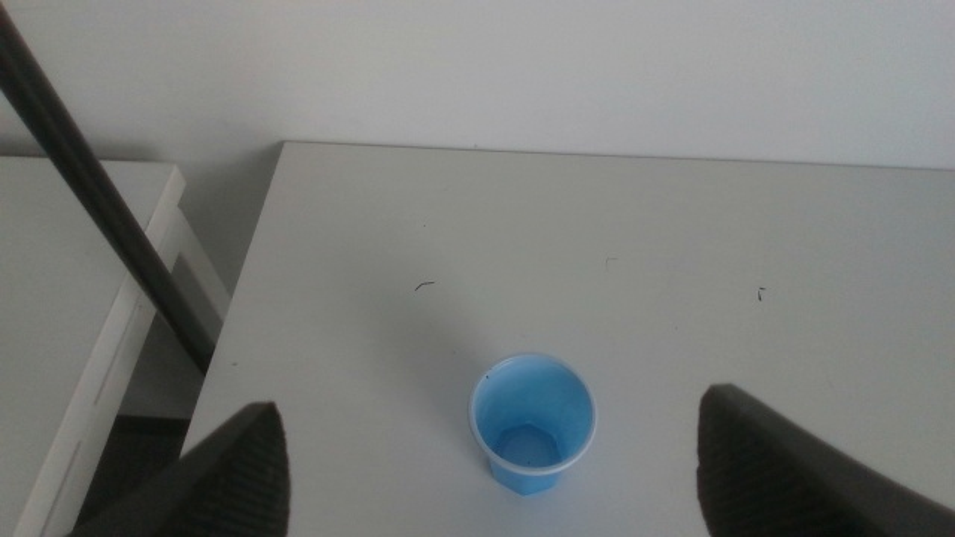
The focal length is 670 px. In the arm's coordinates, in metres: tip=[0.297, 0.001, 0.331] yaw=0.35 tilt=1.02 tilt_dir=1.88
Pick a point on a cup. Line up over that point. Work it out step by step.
Cup: at (533, 422)
Spot straight below the gripper: below the picture
Error right in the picture: about 0.047 m
Error up in the picture: about 0.148 m
Picture right, in the arm's axes = (cos(yaw), sin(yaw)) = (cos(0.35), sin(0.35)) = (0.939, 0.343)
Picture up, in the arm's axes = (-sin(yaw), cos(yaw)) = (-0.343, 0.939)
Move = error right * picture right + error up * picture up = 0.047 * (0.939, 0.343) + 0.148 * (-0.343, 0.939) = (-0.007, 0.155) m
Goal = tip + move = (0.297, 0.001) + (-0.007, 0.155) = (0.290, 0.156) m
Distance to move = sqrt((-0.007)^2 + 0.155^2) = 0.155 m
Lined up to begin with (within 0.02 m)? 0.155 >= 0.02, so no
